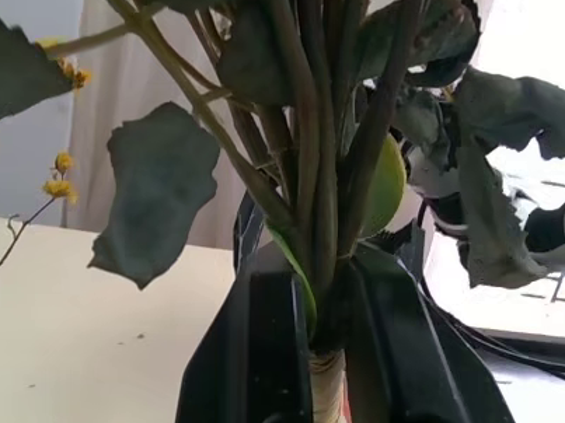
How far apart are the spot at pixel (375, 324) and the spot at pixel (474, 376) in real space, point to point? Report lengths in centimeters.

1.3 centimeters

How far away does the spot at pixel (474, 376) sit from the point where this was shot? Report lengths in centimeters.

6.7 centimeters

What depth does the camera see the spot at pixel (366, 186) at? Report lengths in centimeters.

8.2 centimeters

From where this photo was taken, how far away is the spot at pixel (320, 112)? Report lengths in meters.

0.076 meters

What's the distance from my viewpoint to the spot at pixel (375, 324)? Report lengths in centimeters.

7.0 centimeters

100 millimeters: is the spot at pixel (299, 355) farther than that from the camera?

no

